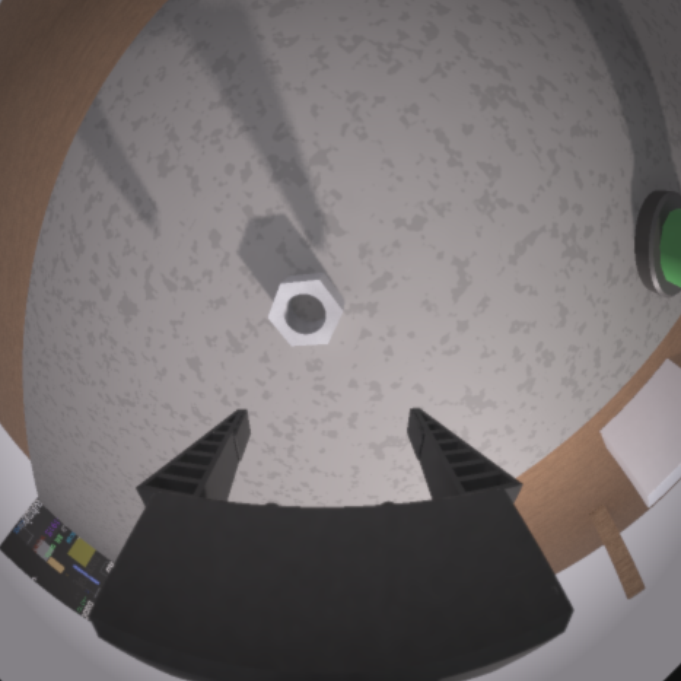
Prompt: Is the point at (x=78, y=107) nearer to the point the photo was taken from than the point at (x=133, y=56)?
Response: No.

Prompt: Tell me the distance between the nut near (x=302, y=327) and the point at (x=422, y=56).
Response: About 7.4 in.

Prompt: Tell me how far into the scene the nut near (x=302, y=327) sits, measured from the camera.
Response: About 7.2 in.

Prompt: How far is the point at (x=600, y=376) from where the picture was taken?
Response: About 7.7 in.

